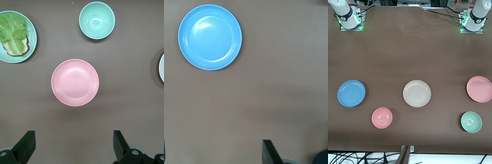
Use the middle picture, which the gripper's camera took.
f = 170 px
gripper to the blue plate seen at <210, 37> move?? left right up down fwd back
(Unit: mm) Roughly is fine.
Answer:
37 millimeters left, 162 millimeters up, 393 millimeters forward.
